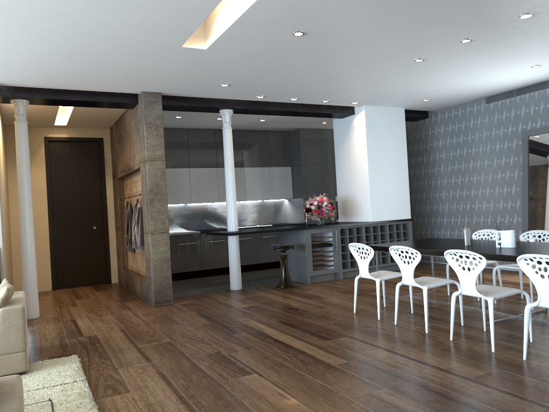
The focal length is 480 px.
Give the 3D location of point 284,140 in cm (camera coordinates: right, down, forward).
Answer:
(22, -147, 1069)

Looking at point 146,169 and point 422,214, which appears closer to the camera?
point 146,169

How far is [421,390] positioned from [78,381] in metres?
2.56

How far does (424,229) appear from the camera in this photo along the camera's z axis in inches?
383

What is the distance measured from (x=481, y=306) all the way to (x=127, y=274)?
5.70m

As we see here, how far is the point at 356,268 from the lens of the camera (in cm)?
827

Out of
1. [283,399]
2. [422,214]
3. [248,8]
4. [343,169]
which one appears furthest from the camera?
[422,214]

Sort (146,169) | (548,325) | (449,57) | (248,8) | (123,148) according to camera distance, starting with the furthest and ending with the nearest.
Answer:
1. (123,148)
2. (146,169)
3. (449,57)
4. (548,325)
5. (248,8)

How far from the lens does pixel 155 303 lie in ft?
21.6

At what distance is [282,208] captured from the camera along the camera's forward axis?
11.0m

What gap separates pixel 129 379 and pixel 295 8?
3.37 meters

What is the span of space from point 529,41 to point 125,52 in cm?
448

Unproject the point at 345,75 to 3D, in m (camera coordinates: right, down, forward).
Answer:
(0.95, -1.75, 6.40)

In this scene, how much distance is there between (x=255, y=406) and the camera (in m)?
3.08

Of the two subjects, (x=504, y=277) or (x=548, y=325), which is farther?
(x=504, y=277)

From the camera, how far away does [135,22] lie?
13.9ft

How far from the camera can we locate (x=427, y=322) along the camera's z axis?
4.53 m

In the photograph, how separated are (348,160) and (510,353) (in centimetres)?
550

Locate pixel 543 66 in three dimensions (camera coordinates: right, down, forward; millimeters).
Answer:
(3682, -1905, 6511)

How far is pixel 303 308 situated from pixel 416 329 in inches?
63.6

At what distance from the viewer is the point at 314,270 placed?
787 centimetres

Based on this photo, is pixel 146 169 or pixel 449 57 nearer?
pixel 449 57

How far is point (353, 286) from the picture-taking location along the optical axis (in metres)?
7.36
